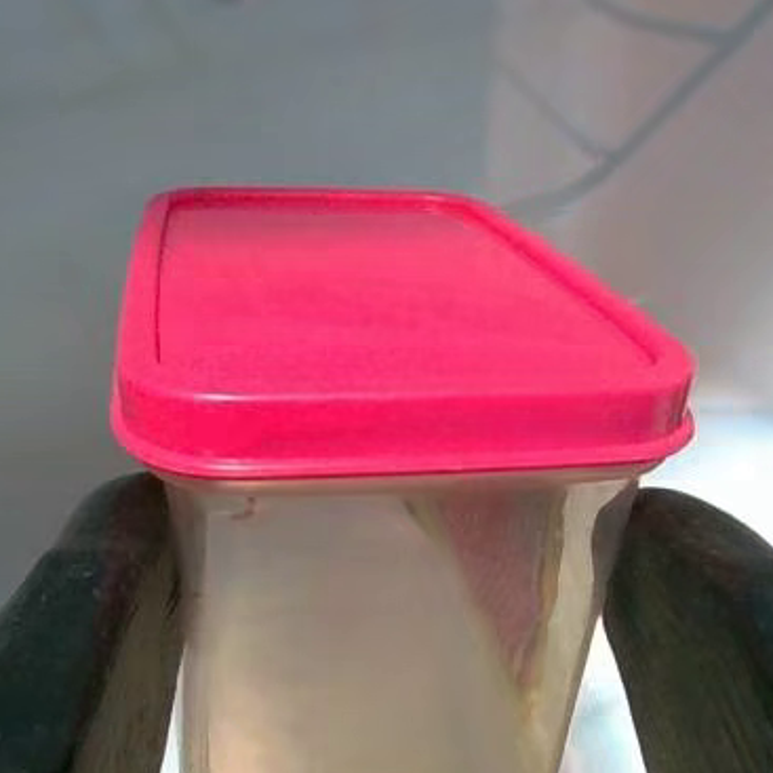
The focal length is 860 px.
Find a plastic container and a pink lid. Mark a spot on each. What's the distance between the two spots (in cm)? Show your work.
Plastic container: at (401, 415), depth ≈ 8.1 cm
Pink lid: at (312, 331), depth ≈ 9.5 cm
Gap across the image ≈ 1.3 cm
Depth gap = 9.5 - 8.1 = 1.4 cm
Straight-line distance = √(gap across the image² + depth gap²) = √(1.3² + 1.4²) = 1.9 cm
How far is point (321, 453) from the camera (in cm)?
8.1
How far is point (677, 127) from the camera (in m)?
0.315
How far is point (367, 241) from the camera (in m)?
0.134
